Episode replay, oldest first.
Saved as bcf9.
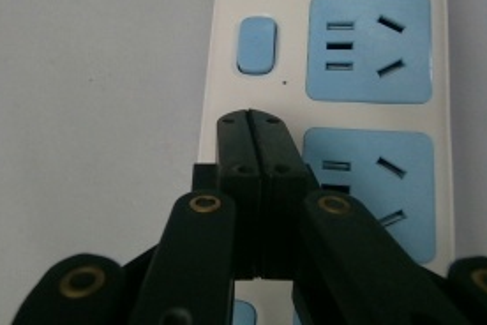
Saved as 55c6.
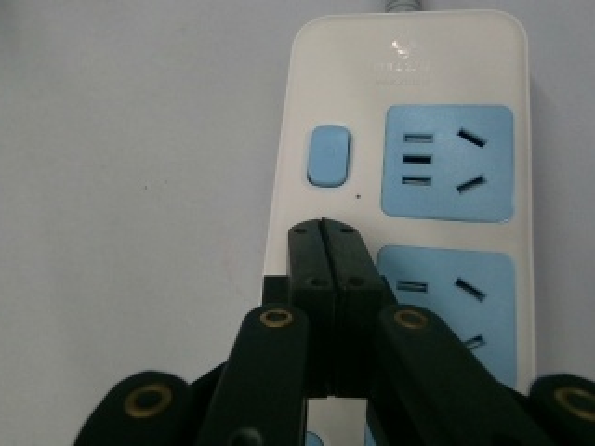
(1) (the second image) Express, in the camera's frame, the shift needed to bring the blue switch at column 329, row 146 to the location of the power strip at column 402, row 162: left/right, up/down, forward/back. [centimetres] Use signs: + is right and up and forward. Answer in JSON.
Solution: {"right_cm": 2.0, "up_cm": -0.6, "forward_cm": -0.5}
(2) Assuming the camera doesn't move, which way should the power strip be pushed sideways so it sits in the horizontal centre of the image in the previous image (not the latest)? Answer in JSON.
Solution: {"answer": "left"}
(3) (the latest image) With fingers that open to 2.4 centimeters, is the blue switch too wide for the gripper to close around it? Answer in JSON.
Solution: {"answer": false}
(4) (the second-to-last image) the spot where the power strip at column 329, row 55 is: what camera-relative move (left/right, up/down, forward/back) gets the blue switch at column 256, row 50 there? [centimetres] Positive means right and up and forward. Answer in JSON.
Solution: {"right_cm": 2.1, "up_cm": -0.2, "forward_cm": -0.5}
